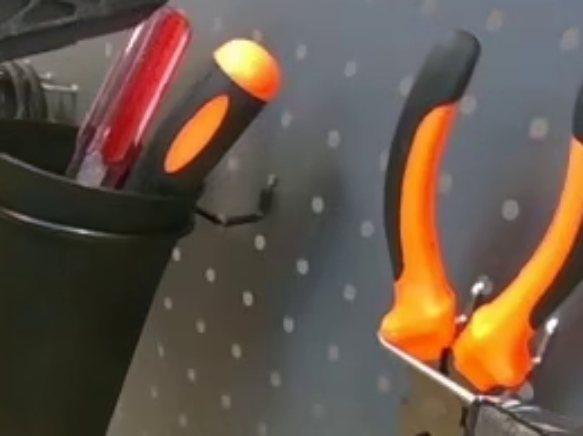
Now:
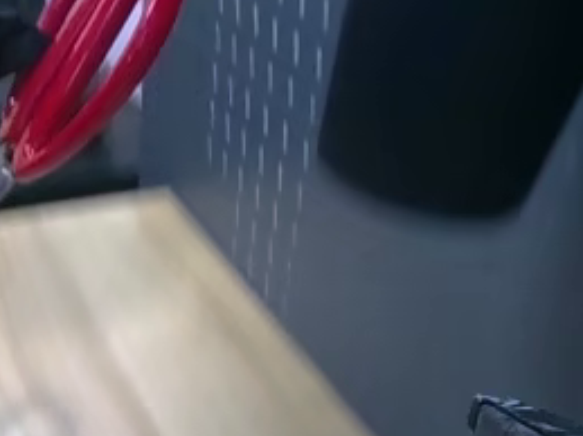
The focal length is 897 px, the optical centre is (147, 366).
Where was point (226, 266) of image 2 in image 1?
out of view
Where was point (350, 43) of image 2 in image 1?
out of view
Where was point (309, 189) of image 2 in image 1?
out of view
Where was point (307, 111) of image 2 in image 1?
out of view
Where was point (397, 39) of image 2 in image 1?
[3, 356]
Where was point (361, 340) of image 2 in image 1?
out of view
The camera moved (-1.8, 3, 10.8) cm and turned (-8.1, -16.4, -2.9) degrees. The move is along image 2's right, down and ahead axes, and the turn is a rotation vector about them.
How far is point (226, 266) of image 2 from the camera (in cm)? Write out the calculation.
Same point in image 1: out of view, so can't triangulate
Depth ≈ 59.6 cm
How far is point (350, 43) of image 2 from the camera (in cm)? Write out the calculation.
Same point in image 1: out of view, so can't triangulate
Depth ≈ 23.4 cm
